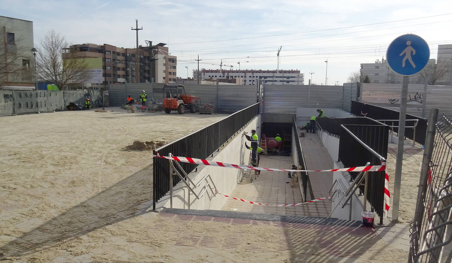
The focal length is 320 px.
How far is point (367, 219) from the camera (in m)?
4.625
